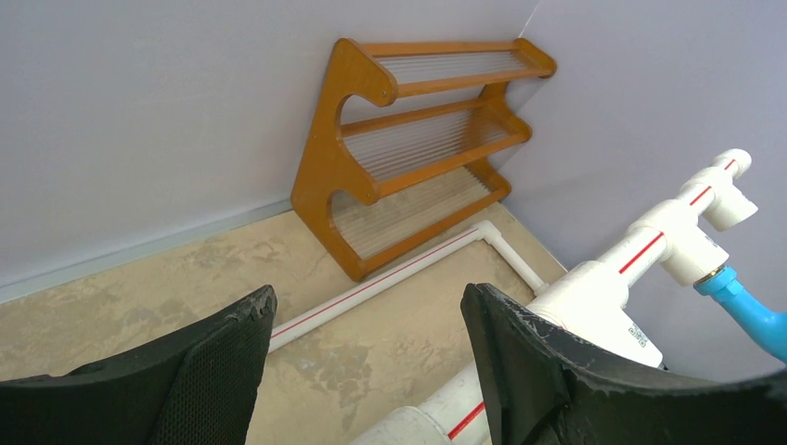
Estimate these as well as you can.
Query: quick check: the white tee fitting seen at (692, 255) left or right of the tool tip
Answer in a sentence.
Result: To grasp the white tee fitting seen at (692, 255), the jaws have to slide right.
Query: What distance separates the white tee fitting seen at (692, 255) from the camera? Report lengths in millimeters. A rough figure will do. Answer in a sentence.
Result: The camera is separated from the white tee fitting seen at (692, 255) by 279mm.
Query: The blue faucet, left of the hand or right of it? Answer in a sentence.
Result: The side of the gripper that the blue faucet is on is the right.
